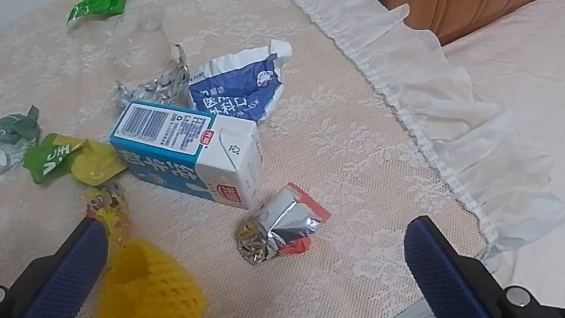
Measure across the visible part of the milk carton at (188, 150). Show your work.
Actual span ≈ 11.5 cm
Edge pixels: (111, 132), (261, 168)
Apparent span = √((261 − 111)² + (168 − 132)²) = 154 px
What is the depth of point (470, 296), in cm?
6.6
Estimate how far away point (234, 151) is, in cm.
23.3
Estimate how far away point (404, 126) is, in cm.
30.2
